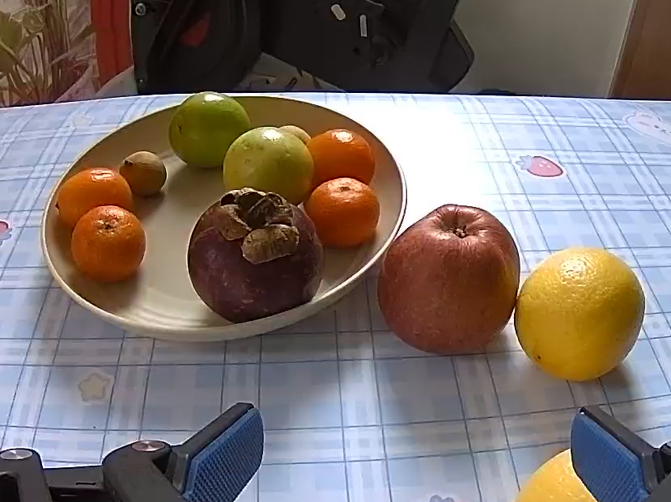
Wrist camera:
Which direction, right or left, should a viewer glance to move from the red apple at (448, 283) over to the lemon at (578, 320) in this picture?
Answer:
right
Pick the item nearer the photo's right edge: the red apple or the lemon?
Answer:
the lemon
